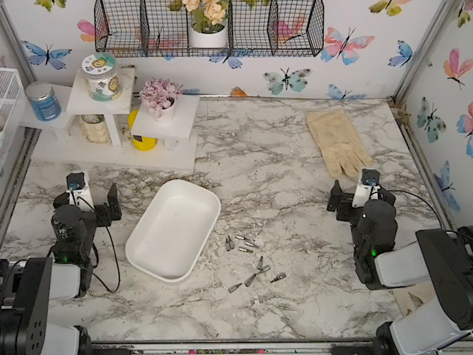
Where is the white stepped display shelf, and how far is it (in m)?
(119, 131), 1.048 m
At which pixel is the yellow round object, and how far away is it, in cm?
(145, 144), 105.9 cm
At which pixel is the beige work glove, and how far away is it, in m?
(340, 150), 1.093 m
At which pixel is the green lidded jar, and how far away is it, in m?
(103, 83), 0.865 m
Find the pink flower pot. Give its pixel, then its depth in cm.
(159, 96), 88.3 cm
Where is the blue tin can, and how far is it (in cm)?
(46, 105), 92.6 cm
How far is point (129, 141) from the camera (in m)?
1.099
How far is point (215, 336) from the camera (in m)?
0.799
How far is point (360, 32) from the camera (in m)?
1.086
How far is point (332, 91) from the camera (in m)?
1.235
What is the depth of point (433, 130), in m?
1.108
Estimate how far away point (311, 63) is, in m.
1.162
